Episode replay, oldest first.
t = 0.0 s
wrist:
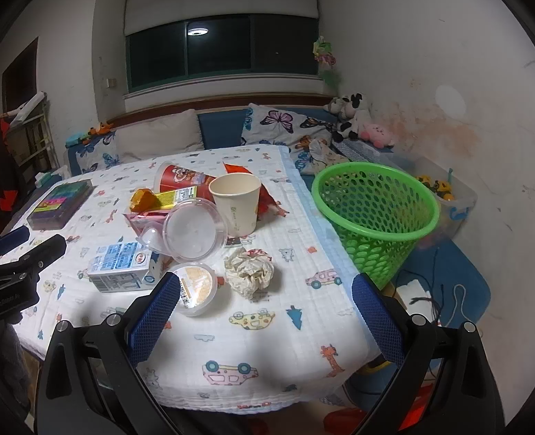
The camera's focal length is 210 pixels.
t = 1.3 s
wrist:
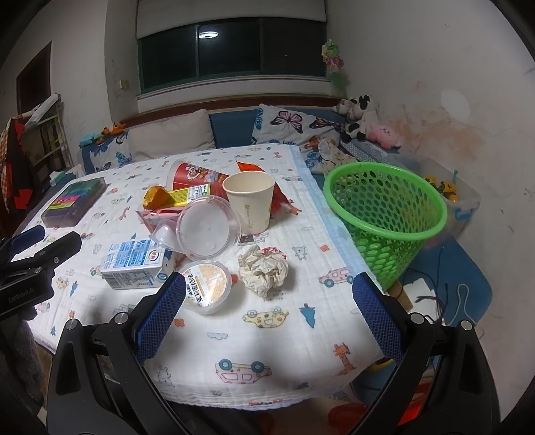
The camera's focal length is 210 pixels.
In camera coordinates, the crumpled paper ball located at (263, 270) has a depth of 213 mm.
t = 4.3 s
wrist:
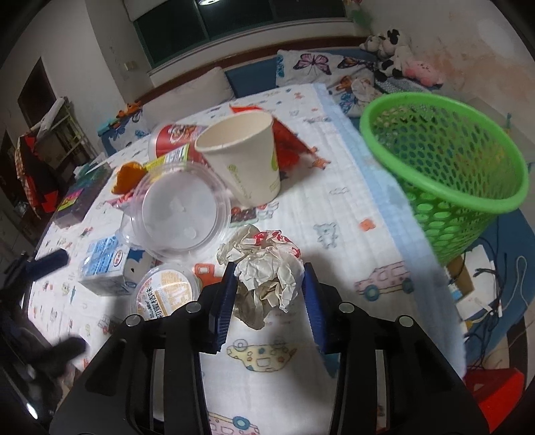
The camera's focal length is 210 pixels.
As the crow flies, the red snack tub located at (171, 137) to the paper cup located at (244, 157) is 167 mm.
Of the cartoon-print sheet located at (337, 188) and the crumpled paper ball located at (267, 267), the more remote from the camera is the cartoon-print sheet.
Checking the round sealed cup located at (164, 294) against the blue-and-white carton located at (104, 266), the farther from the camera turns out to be the blue-and-white carton.
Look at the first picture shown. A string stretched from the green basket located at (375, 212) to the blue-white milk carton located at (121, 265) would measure 567 mm.
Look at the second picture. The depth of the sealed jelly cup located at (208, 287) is 215 mm.
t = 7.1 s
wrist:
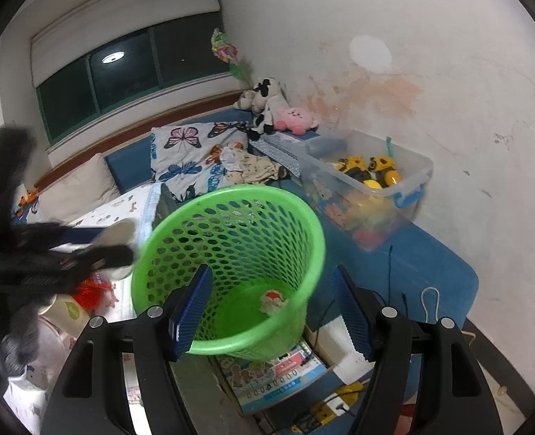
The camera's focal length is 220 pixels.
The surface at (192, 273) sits 385 mm from the camera.
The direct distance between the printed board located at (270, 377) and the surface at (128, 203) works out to 554 mm.
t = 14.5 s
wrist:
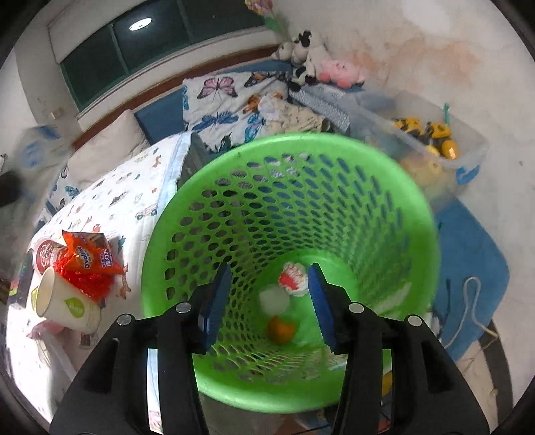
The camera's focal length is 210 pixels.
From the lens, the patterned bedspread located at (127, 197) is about 331 mm away.
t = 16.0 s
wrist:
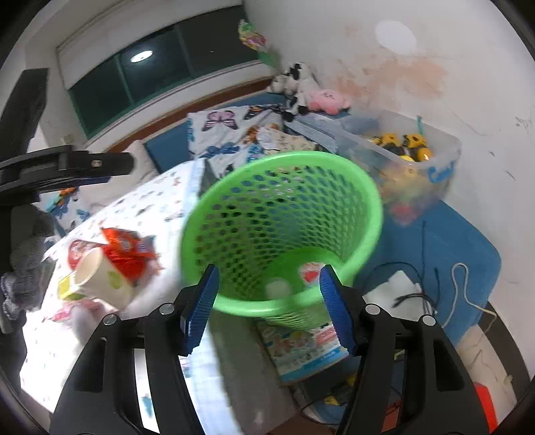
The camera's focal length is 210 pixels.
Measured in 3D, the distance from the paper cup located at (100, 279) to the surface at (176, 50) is 2202 mm.
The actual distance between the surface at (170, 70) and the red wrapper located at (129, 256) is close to 2080 mm.
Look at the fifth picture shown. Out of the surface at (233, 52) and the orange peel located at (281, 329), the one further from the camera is the surface at (233, 52).
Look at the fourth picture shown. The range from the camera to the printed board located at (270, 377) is 349 mm.
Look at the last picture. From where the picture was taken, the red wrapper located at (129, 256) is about 268 mm away.
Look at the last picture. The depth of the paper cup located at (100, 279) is 192 mm.
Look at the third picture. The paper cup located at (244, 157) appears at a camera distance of 166 mm.
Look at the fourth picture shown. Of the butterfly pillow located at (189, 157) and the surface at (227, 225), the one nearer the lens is the surface at (227, 225).
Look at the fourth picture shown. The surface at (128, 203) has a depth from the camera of 515 mm.
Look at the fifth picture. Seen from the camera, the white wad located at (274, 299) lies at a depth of 350 mm.
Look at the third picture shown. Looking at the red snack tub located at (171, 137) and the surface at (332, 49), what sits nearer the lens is the red snack tub located at (171, 137).
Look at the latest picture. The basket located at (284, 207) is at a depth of 406 mm.
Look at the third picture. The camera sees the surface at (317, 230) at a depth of 180 mm.
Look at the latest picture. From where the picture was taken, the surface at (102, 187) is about 997 mm away.
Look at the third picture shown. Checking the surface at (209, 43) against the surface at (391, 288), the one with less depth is the surface at (391, 288).
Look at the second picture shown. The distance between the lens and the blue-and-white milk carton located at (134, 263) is 219 mm.
